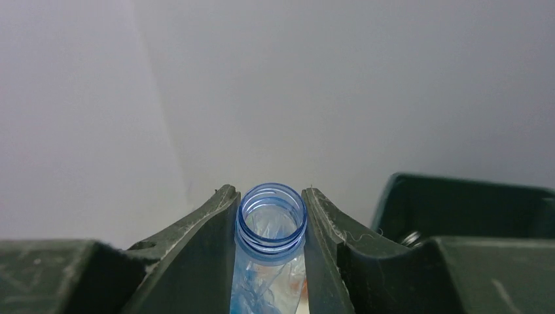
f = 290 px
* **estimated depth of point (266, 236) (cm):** 14.4
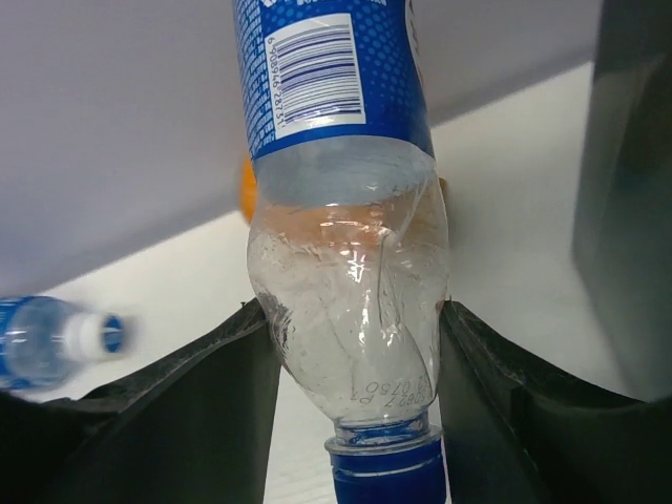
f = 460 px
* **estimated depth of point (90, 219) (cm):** 31.2
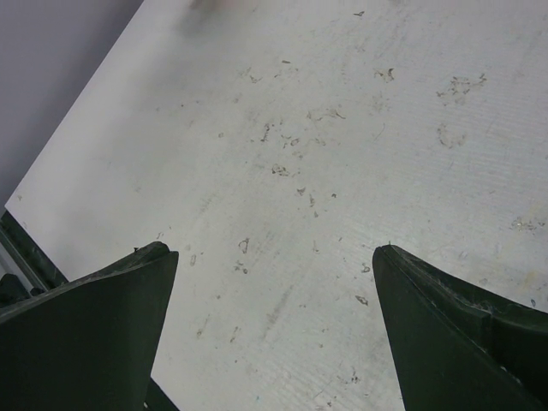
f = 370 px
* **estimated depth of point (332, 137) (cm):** 34.6
